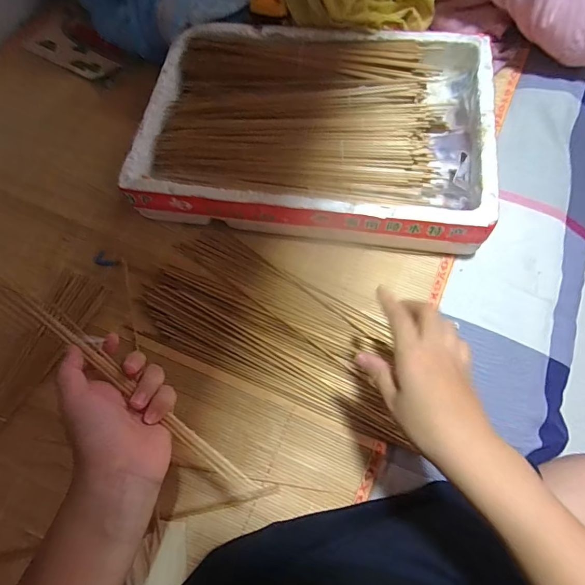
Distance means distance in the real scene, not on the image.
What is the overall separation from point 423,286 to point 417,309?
0.560 feet

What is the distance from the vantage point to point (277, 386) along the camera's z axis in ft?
1.586

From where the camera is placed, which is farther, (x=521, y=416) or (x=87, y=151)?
(x=87, y=151)

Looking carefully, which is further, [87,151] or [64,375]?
[87,151]

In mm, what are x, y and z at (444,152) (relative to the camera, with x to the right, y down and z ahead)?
(217, -200, 575)

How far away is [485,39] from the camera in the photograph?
0.585 meters

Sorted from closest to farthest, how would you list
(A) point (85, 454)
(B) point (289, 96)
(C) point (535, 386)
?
(A) point (85, 454)
(C) point (535, 386)
(B) point (289, 96)

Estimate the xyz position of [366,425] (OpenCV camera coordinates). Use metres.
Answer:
(0.086, 0.154, 0.467)

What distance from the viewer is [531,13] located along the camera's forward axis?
56.3 centimetres

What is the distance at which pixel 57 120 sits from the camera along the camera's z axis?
636mm

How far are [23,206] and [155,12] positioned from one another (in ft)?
1.150

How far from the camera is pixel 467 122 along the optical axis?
56.8 cm

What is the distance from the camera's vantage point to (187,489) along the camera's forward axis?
461mm

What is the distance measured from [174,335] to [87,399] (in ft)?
0.732

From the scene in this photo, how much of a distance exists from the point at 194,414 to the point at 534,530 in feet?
1.180

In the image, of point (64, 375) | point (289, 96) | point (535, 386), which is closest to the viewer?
point (64, 375)

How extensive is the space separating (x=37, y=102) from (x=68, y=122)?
2.59 inches

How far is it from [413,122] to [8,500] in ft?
2.231

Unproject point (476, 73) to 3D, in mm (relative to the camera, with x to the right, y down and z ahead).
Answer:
(260, -310, 571)

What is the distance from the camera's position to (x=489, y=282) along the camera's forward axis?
519 millimetres

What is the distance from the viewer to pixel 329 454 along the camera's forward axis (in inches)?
18.48

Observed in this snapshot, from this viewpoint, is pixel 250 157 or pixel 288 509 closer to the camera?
pixel 288 509

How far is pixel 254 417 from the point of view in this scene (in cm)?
47.7
